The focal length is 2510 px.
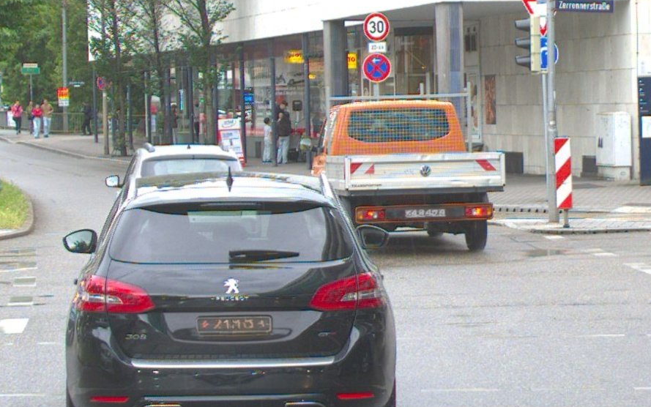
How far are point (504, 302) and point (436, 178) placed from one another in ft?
22.0

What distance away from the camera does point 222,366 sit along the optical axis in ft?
41.2

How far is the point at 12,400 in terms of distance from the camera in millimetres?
15968

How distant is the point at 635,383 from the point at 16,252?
17635mm

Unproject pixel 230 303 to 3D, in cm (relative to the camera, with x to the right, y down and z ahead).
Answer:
(-47, 49, 1251)

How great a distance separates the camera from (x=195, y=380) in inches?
488

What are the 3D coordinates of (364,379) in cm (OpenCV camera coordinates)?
(20, 88, 1255)

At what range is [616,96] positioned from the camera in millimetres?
53343

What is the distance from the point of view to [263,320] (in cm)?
1258

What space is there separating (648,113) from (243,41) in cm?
2669

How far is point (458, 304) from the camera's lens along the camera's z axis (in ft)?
78.1

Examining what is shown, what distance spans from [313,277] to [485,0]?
38.0 m

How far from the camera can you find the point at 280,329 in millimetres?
12512

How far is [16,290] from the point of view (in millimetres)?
26332

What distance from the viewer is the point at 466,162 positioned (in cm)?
3068

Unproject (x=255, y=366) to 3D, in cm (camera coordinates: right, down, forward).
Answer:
(-35, 81, 1255)

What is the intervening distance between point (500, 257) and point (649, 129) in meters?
20.6
